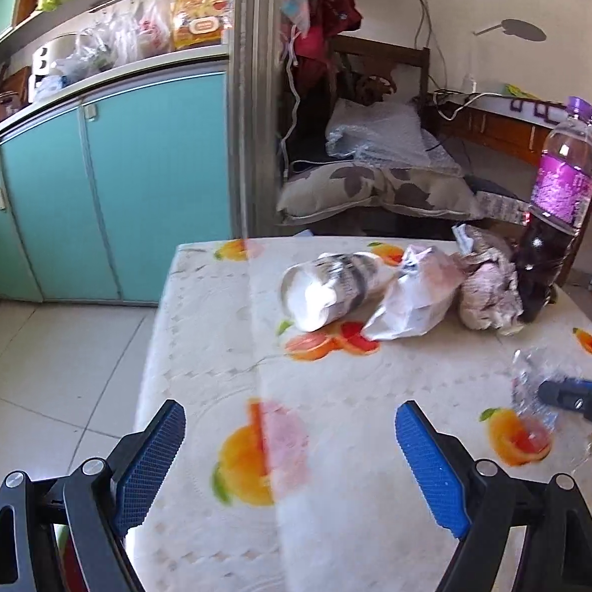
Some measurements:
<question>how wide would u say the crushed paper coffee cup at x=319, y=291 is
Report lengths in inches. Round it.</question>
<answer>2 in</answer>
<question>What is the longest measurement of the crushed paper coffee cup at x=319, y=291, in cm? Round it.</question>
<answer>10 cm</answer>
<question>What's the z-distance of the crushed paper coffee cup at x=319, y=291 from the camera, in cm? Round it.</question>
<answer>23 cm</answer>
